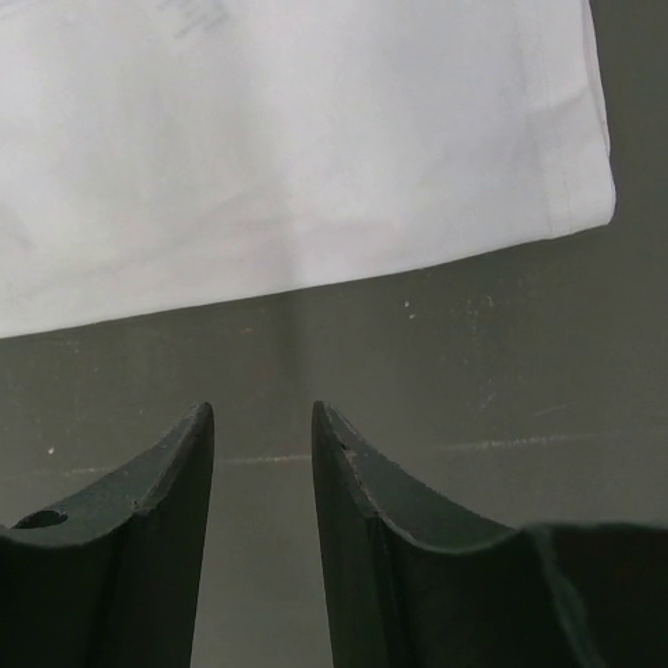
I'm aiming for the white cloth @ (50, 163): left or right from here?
left
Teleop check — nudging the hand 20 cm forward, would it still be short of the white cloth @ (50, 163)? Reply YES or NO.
NO
